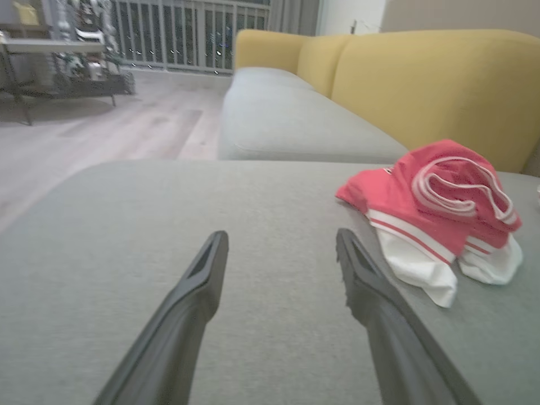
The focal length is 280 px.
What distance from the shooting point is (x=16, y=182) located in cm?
114.1

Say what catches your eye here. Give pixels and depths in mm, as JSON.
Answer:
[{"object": "garment", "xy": [435, 211], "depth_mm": 263}]

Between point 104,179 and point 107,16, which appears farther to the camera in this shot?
point 107,16

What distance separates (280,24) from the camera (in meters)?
3.474

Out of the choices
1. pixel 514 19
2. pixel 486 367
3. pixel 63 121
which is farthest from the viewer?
pixel 63 121

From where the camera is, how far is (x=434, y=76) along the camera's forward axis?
79.2 cm

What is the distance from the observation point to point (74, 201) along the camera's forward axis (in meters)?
0.362

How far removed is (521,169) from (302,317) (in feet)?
3.094

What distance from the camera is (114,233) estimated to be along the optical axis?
0.299 meters

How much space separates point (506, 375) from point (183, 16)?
4405 mm

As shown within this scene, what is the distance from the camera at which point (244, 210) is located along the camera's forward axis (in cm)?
35.2

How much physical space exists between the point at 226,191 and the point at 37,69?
11.483 ft

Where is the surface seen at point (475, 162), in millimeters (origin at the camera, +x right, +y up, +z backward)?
(242, 48, -311)

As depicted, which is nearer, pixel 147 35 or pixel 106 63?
pixel 106 63

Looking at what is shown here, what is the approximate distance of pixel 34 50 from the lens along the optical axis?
1.663 m

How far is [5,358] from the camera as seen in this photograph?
0.185 m

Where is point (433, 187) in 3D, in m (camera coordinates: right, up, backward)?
(0.167, 0.016, -0.272)

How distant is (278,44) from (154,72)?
1937 millimetres
